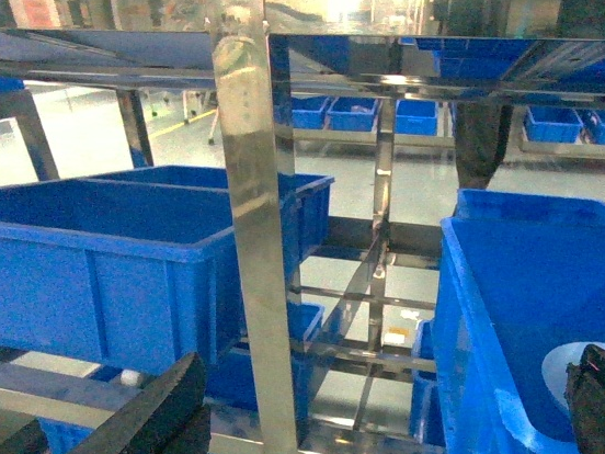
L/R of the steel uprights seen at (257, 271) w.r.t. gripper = Left
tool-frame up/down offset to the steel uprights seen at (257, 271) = Down: 10.6 cm
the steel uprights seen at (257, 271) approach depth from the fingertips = 22.0 cm
